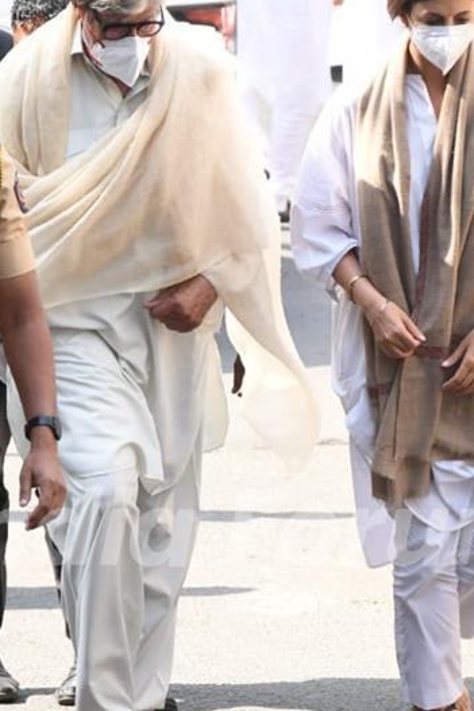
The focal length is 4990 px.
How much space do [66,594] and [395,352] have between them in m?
1.00

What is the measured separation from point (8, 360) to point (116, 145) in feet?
5.15

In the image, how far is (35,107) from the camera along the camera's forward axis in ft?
40.4

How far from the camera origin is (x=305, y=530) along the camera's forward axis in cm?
1628

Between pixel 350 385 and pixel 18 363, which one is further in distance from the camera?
pixel 350 385

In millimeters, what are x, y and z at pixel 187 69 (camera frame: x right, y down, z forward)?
(-124, -710, 12380)

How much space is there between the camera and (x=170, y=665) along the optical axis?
1251cm

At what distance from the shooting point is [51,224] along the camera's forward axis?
12.2 metres

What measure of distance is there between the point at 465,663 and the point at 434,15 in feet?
7.94

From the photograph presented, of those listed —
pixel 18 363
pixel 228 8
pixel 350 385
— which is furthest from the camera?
pixel 228 8

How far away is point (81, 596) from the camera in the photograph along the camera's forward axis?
11881 millimetres

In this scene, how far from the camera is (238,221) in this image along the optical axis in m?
12.6

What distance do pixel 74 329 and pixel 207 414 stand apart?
846 millimetres

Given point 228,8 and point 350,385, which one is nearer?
point 350,385

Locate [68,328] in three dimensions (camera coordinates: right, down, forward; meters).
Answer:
(-0.42, -0.07, 12.39)

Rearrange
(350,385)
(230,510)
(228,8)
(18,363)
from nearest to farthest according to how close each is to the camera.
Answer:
(18,363) < (350,385) < (230,510) < (228,8)

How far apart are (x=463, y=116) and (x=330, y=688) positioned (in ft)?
6.45

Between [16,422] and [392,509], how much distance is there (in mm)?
989

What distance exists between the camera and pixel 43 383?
422 inches

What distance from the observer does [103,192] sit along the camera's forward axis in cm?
1223

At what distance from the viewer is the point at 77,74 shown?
12335mm

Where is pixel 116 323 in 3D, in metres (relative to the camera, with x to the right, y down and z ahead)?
(-0.30, -0.08, 12.42)
